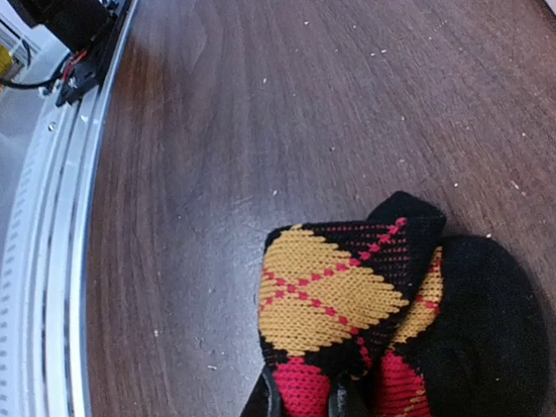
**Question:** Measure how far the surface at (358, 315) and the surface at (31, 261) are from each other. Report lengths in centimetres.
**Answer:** 23.9 cm.

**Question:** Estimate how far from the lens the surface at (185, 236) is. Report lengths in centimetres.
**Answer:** 15.4 cm.

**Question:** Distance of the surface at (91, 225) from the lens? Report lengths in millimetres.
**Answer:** 190 mm.

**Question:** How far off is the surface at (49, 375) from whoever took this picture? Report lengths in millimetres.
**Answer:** 160 mm.

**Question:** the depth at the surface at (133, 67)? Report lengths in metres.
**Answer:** 0.252 m.

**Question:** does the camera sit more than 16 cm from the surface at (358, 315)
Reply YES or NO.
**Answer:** NO.

